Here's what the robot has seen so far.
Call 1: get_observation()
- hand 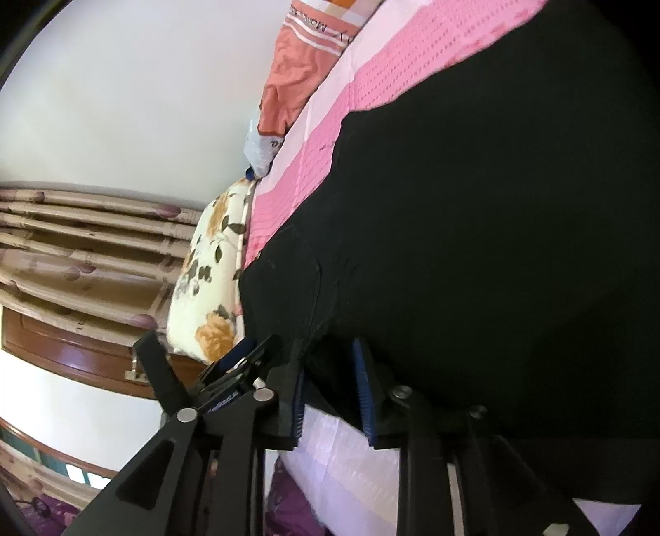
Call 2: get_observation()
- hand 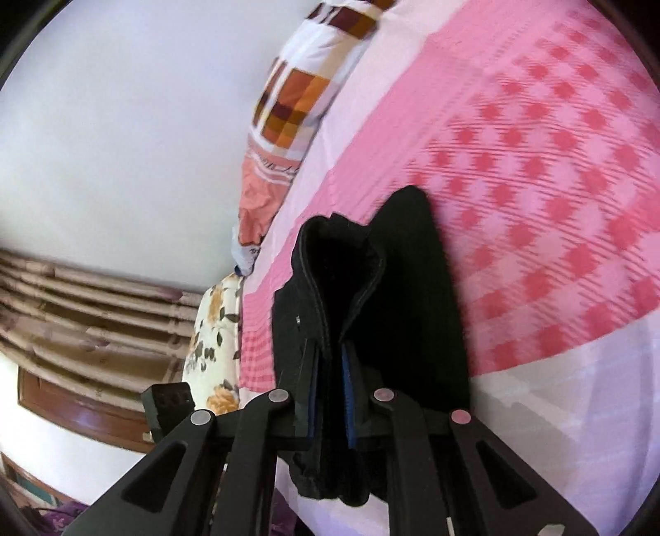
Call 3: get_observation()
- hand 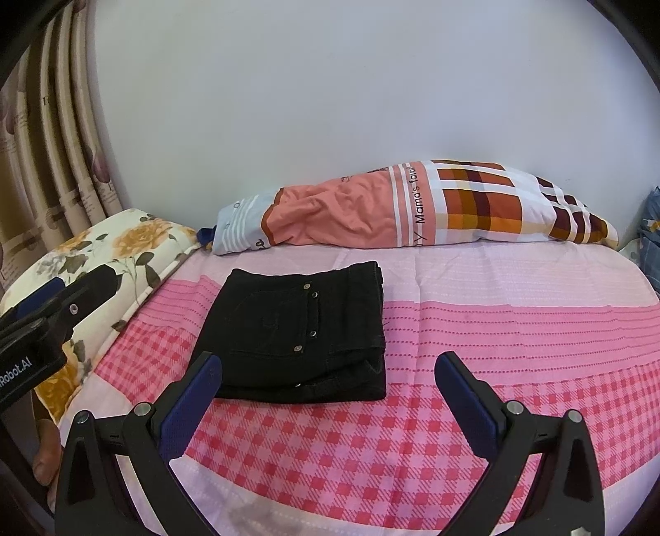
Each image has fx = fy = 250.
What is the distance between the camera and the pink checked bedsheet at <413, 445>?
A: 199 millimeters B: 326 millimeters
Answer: A
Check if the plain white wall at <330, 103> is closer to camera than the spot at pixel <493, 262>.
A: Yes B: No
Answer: B
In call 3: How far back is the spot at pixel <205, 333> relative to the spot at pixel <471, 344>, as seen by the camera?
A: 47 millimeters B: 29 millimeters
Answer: A
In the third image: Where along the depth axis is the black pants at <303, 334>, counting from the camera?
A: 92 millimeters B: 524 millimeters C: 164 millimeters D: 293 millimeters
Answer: D
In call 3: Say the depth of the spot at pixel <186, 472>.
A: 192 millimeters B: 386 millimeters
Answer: A
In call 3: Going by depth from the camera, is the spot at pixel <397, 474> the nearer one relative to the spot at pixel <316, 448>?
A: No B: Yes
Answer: B
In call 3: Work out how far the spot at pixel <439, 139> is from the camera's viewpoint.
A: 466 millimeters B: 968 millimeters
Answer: A
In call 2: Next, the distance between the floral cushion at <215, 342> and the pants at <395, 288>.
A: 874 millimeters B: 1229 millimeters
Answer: A
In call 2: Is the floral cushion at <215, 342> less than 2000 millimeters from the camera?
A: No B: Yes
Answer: B
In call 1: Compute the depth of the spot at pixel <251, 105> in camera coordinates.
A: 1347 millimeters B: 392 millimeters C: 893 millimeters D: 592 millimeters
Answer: D
